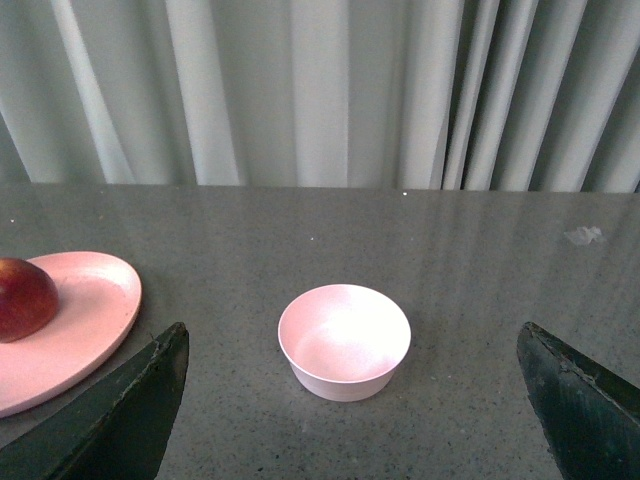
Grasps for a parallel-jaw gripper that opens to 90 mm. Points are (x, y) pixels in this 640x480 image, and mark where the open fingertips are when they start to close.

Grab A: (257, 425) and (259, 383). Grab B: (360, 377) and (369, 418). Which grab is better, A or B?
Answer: B

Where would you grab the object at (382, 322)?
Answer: [[369, 345], [421, 335]]

